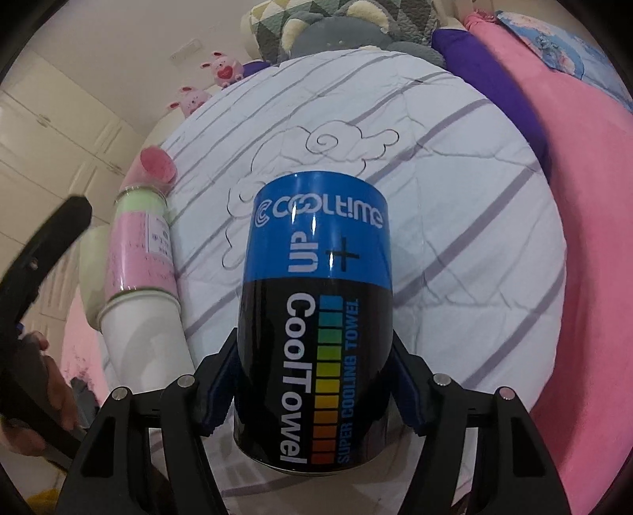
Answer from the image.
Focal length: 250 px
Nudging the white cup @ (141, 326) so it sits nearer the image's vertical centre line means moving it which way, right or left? right
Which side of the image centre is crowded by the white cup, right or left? left
